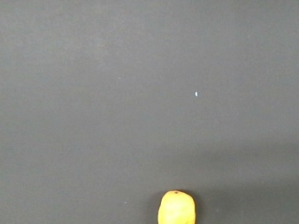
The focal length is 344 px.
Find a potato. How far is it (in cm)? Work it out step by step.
Position in the image: (178, 216)
Endpoints: (157, 217), (196, 217)
Span in the image = 196 - 157 = 39 px
Physical span ≈ 6.1 cm
Distance = focal length · physical span / span in the image = 344 · 6.1 / 39 = 53.8 cm
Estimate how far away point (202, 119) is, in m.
0.56
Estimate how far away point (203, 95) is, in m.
0.55
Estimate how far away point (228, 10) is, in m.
0.53
